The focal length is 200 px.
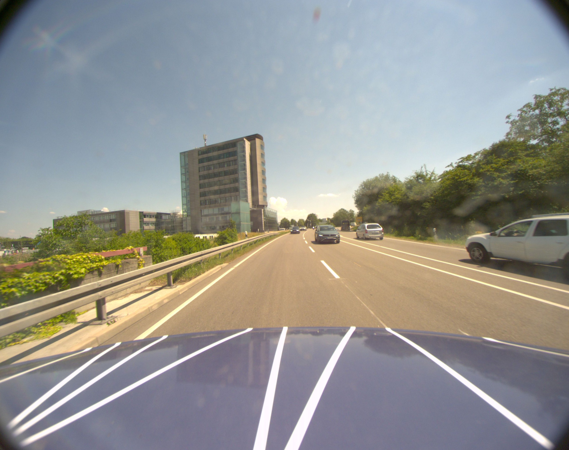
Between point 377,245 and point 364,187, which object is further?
point 364,187

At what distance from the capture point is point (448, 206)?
19.2 metres

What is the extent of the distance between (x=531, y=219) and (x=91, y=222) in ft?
102

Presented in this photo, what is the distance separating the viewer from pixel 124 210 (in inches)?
3102

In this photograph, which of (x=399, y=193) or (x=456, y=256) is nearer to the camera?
(x=456, y=256)

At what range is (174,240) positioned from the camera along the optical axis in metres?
26.1

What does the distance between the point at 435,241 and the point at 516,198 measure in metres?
6.27

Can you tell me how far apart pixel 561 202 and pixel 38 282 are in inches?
990

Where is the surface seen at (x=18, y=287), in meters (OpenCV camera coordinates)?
(-4.04, 0.92, 3.02)

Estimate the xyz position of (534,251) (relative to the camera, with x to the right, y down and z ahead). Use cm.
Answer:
(681, 67, 547)

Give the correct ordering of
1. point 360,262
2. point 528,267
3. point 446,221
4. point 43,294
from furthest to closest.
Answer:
point 446,221
point 360,262
point 528,267
point 43,294

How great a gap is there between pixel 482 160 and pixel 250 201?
2688 inches

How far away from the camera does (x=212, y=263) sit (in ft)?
27.3

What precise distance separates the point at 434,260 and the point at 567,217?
1148cm

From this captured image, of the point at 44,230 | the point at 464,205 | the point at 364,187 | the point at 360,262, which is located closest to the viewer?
the point at 360,262

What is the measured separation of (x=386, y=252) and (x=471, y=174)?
1200 cm

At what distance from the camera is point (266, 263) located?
9344 millimetres

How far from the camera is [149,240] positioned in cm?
1879

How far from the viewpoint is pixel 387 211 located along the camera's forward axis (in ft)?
108

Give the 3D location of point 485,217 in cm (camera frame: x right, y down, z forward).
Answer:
(1555, -74, 1555)

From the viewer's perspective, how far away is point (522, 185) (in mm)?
13789

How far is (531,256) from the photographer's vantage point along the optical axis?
221 inches

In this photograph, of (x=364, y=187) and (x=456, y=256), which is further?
(x=364, y=187)
